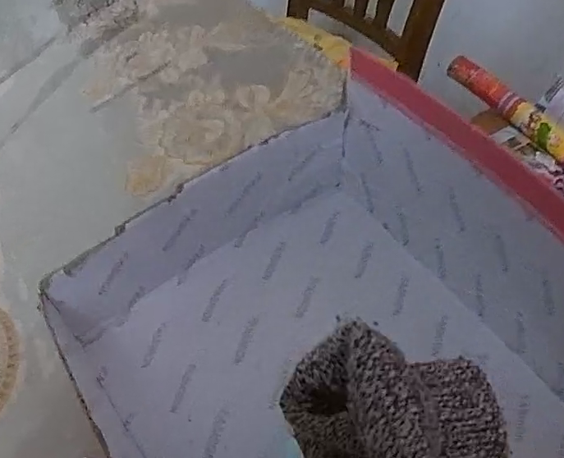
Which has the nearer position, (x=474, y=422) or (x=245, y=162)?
(x=474, y=422)

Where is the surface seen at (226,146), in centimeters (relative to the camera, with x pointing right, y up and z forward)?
(-3.6, 5.2, 31.1)

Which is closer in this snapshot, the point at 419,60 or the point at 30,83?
the point at 30,83

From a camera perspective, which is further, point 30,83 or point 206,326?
point 30,83

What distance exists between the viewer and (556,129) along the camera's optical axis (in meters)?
0.690

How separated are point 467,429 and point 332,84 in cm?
28.2

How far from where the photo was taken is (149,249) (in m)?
0.222

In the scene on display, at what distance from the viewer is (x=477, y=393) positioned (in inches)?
4.88

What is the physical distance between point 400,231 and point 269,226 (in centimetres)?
6.7

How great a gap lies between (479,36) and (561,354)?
1.030m

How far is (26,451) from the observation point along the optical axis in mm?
197

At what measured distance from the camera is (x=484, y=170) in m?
0.177

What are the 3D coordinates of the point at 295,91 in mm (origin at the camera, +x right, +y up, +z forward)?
(6, 97, 346)

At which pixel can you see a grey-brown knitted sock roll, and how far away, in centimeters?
[399,416], 9.3 centimeters

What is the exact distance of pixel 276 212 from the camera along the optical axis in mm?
264

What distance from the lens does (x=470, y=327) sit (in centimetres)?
21.9

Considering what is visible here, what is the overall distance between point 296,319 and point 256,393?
0.130ft

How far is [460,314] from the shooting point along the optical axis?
22.4 centimetres
